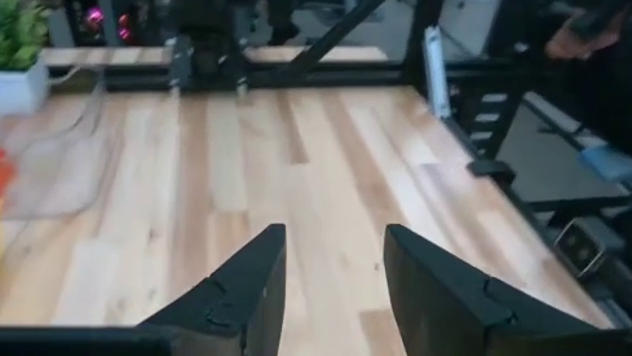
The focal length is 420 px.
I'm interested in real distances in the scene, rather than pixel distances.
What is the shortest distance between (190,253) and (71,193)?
17.2 cm

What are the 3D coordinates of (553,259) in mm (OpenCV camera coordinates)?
(252, 87, 453)

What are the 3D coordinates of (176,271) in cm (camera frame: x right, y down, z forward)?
(-13.4, 8.9, 39.7)

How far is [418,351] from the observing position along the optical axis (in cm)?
8.6

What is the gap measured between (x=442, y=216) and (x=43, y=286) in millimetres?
416

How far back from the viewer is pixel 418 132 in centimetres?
63.8

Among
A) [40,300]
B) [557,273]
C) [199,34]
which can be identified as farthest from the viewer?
[199,34]

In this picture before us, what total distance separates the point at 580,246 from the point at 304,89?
0.463 m

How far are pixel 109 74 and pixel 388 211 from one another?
50.8 cm

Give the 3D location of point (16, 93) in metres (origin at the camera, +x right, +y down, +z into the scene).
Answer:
(-0.421, -0.118, 0.565)

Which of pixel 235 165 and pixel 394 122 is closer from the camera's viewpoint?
pixel 235 165

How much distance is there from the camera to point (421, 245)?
0.303ft

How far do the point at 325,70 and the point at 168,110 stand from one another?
0.279 m

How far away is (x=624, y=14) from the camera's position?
0.588 meters

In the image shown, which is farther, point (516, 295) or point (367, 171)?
point (367, 171)

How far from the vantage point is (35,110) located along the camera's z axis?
595 mm

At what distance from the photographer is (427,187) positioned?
0.534 meters

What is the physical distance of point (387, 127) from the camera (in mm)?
644

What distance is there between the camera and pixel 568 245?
1.429 feet

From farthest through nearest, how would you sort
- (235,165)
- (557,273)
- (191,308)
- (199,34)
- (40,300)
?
(199,34) > (235,165) > (557,273) > (40,300) > (191,308)

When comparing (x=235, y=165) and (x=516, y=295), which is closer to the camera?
(x=516, y=295)

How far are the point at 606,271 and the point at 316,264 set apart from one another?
27.5 cm

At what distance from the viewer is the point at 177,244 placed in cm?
42.4
